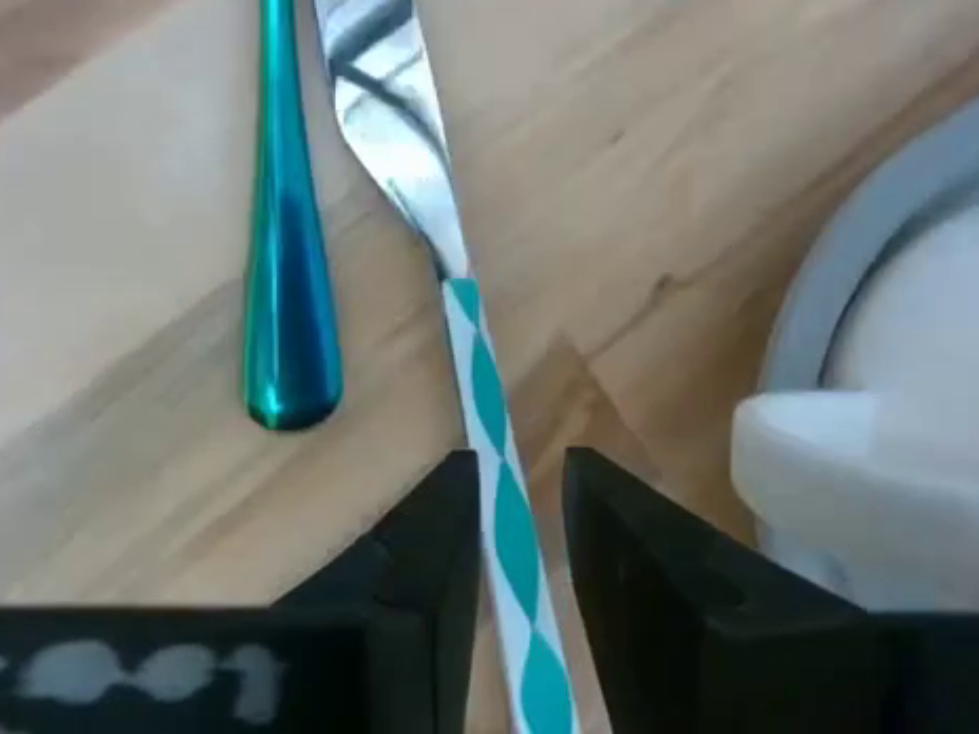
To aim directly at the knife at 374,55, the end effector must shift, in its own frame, up.
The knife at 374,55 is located 81 mm from the end effector's fingertips.
